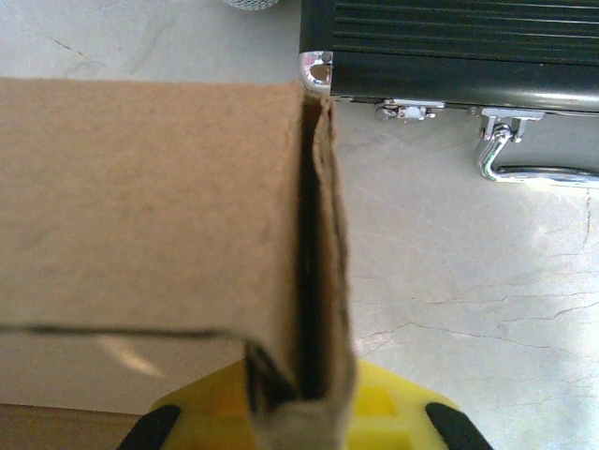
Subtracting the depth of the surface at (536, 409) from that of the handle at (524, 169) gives -4.6 centimetres.
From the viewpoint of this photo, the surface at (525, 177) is 20.5 centimetres away.
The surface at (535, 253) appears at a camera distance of 22.4 centimetres.
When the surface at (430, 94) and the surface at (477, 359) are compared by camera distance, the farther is the surface at (477, 359).
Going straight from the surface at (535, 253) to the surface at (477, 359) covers 7.9 centimetres.
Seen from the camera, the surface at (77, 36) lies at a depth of 21.3 centimetres.
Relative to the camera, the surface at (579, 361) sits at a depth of 23.9 centimetres.
